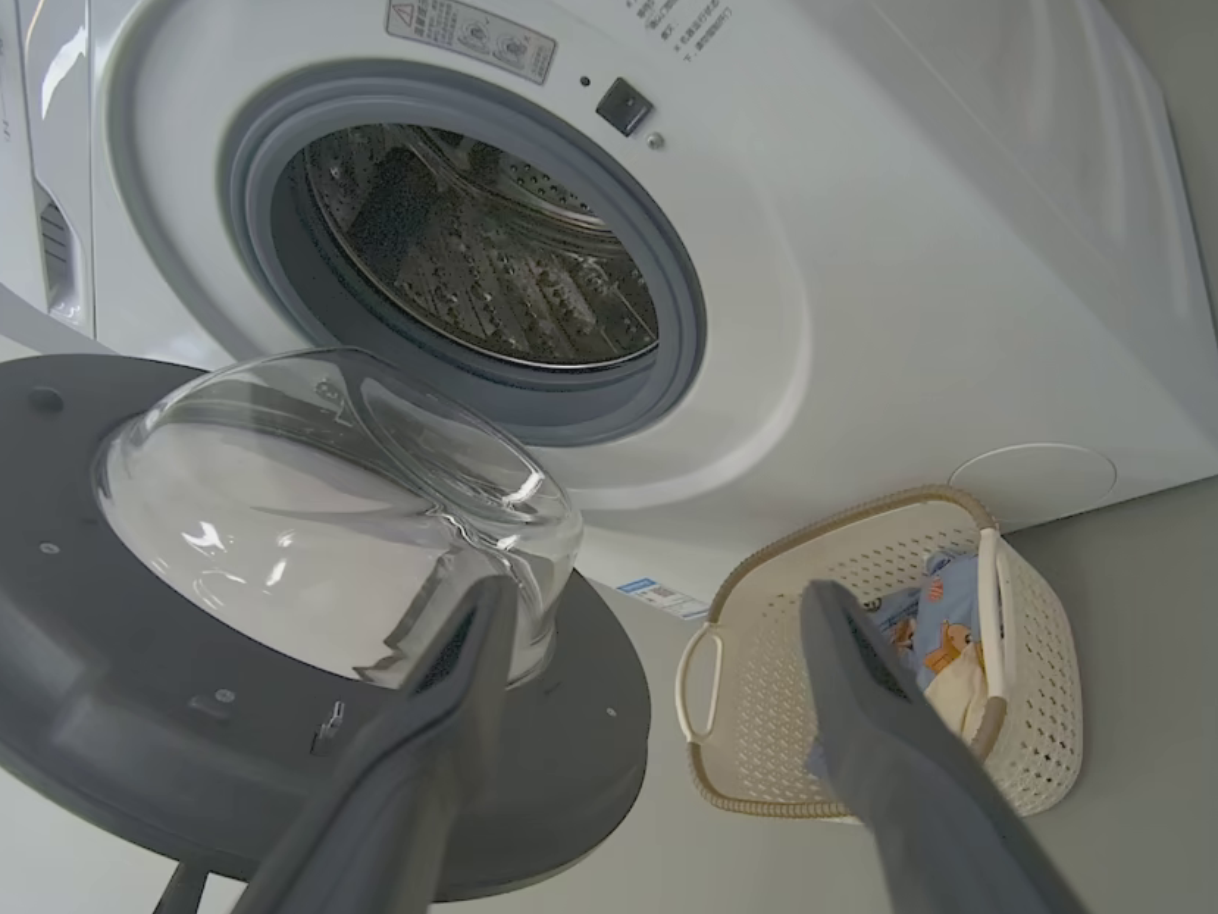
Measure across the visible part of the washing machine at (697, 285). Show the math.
Actual size ≈ 94.3 cm
Edges: (8, 285), (1204, 285)
Apparent size = 1204 − 8 = 1196 px
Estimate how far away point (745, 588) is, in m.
0.65
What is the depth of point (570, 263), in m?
0.67
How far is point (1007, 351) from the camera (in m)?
0.40
